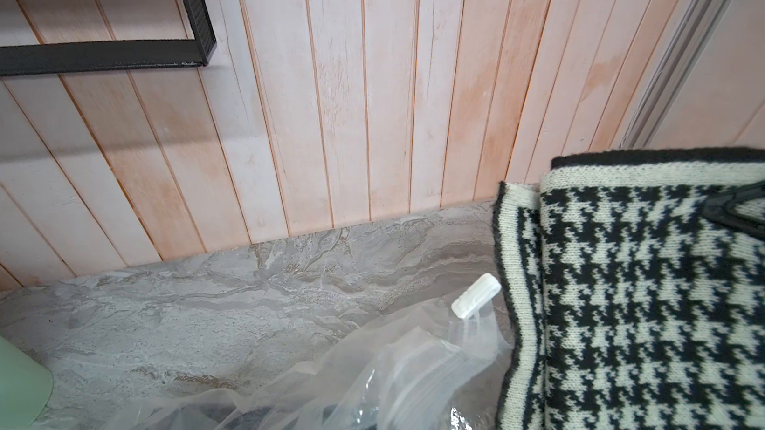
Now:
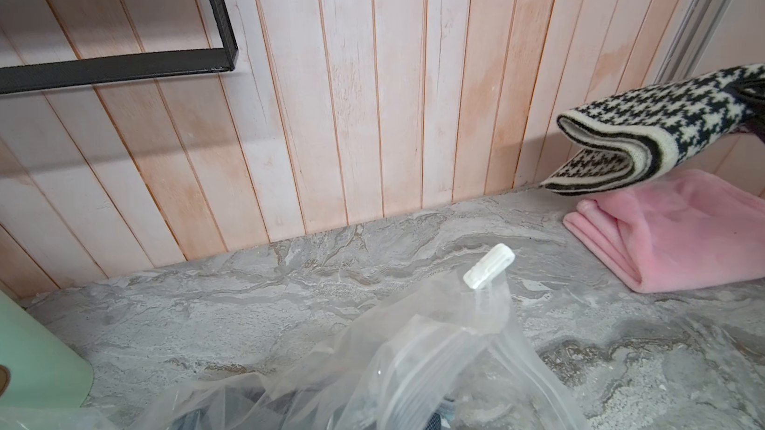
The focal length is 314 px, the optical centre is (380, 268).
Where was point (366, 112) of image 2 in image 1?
[353, 113]
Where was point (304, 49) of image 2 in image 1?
[289, 44]
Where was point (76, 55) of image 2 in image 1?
[38, 39]
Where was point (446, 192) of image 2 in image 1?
[434, 197]
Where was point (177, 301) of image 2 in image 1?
[148, 305]
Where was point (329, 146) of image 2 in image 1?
[314, 146]
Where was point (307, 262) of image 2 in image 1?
[288, 266]
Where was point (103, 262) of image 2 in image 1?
[71, 260]
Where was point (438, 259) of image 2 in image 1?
[424, 267]
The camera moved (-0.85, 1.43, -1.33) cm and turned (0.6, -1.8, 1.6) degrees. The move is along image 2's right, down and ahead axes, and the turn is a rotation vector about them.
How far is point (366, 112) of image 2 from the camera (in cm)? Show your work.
Same point in image 1: (353, 113)
Lens distortion: small, but non-square pixels can throw off triangulation
Depth: about 46.5 cm
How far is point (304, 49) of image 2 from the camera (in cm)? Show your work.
Same point in image 1: (289, 44)
Lens distortion: small, but non-square pixels can throw off triangulation
Depth: about 40.0 cm
